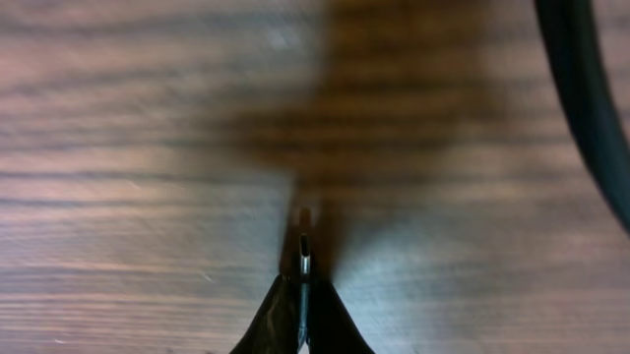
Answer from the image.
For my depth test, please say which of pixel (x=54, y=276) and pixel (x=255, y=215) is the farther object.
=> pixel (x=54, y=276)
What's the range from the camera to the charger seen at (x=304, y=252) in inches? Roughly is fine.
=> around 4 inches
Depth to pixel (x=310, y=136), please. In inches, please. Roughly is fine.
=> around 3 inches
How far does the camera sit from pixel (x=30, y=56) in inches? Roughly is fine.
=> around 3 inches
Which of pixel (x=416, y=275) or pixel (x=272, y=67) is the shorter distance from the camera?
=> pixel (x=272, y=67)
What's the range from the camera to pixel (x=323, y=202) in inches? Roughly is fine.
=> around 3 inches
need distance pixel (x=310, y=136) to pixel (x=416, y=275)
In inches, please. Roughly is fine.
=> around 2 inches
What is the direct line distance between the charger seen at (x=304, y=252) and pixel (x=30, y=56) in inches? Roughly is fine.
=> around 3 inches
